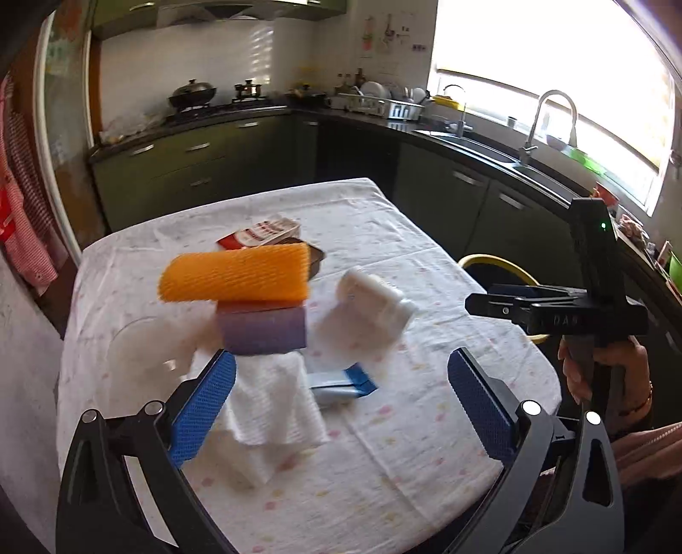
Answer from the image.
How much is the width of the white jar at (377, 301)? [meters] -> 0.044
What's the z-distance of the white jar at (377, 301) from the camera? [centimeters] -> 26.1
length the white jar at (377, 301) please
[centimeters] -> 8.4
